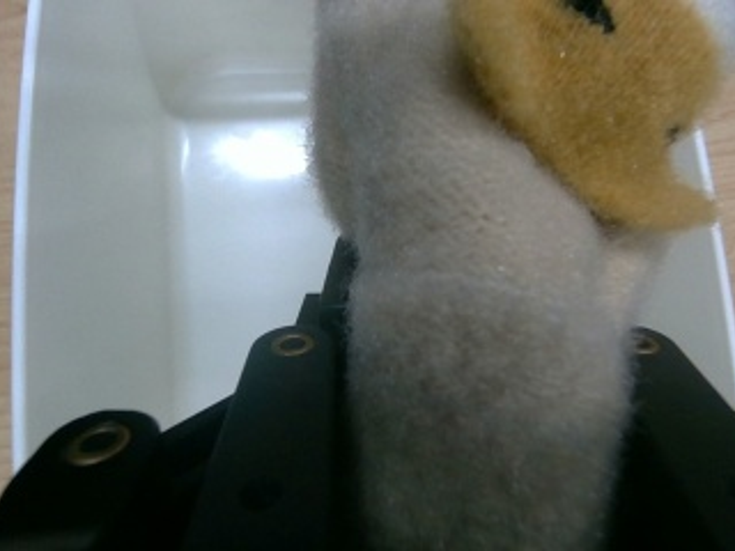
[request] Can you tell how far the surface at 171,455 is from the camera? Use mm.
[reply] 68 mm
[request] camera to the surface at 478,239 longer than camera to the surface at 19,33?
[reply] no
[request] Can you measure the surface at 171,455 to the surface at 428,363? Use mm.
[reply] 37 mm
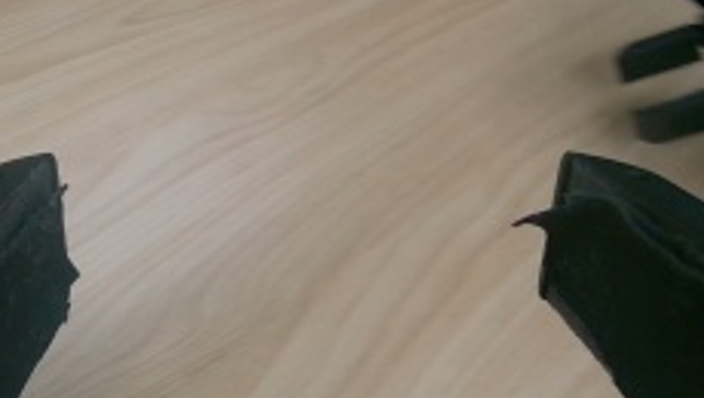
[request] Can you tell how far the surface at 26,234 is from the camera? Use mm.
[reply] 81 mm
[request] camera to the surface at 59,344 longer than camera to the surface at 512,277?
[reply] no
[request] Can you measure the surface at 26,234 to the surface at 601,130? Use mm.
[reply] 375 mm
